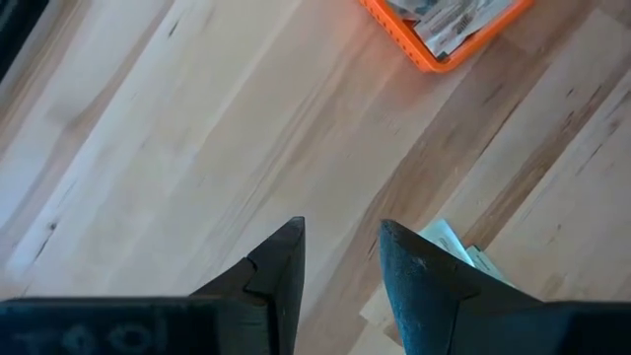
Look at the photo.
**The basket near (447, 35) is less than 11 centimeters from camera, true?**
No.

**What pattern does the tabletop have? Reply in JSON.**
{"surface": "tabletop", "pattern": "wood grain"}

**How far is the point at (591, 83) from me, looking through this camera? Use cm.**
22.4

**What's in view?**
A wooden surface, an orange basket holding some packets, a few pale flat items, a dark object in the top left corner and two black gripper fingers.

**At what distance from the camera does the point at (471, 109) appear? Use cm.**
23.3

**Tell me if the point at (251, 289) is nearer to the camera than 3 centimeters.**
No.

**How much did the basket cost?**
The photo can't tell me what the basket cost.

